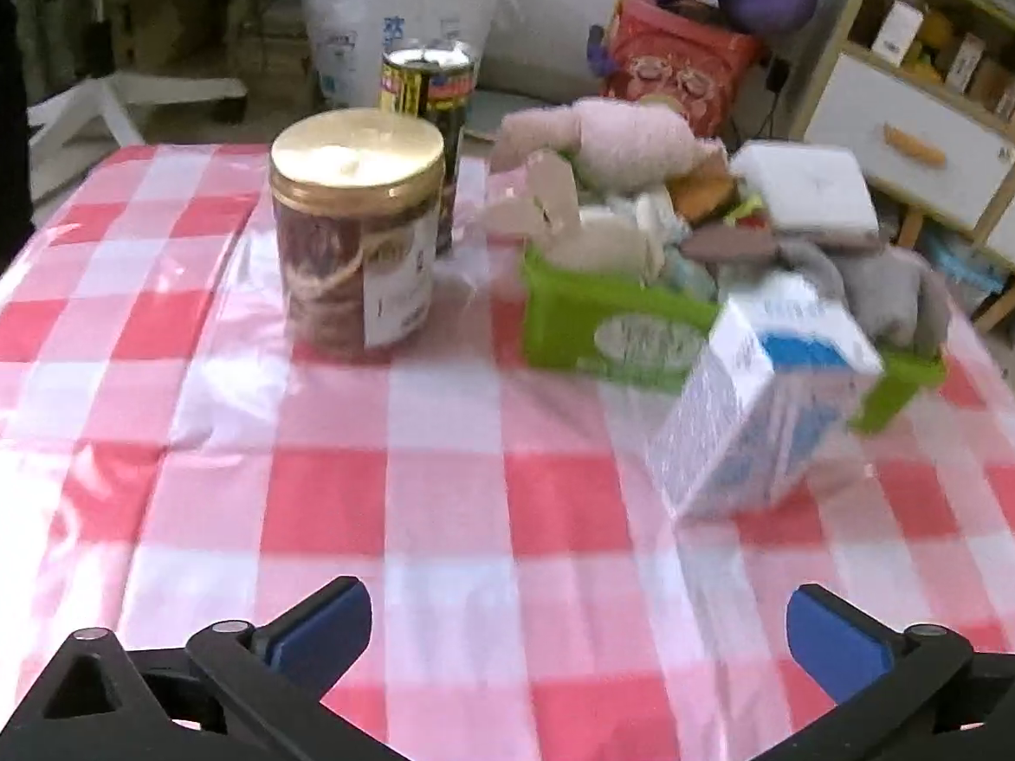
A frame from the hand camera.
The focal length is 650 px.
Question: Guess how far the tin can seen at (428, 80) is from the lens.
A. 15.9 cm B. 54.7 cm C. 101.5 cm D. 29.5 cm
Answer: D.

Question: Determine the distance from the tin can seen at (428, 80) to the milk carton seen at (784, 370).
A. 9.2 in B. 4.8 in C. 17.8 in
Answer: A.

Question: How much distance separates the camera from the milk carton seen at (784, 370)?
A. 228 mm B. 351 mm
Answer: A.

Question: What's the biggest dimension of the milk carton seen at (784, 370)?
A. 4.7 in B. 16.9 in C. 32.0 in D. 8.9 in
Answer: A.

